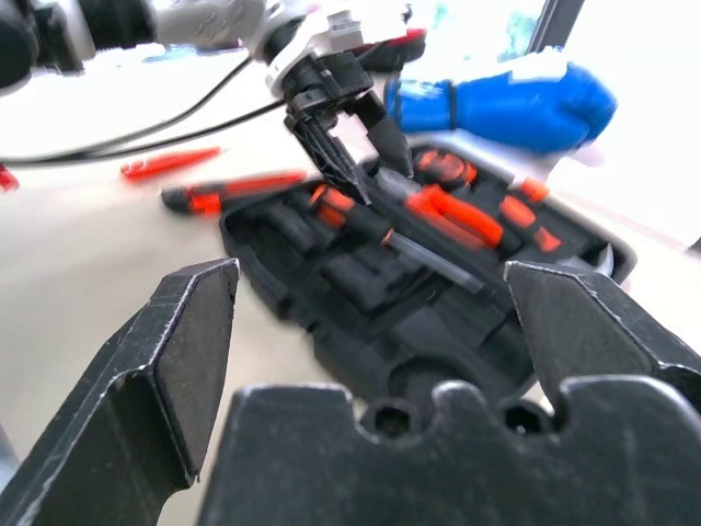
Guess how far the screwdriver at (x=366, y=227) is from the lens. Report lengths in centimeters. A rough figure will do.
33 cm
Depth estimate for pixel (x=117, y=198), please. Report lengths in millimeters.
369 mm
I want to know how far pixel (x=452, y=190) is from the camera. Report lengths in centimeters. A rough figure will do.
39 cm
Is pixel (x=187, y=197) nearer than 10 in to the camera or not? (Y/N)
N
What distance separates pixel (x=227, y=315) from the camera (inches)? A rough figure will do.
4 in
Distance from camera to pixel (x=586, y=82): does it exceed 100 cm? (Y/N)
N
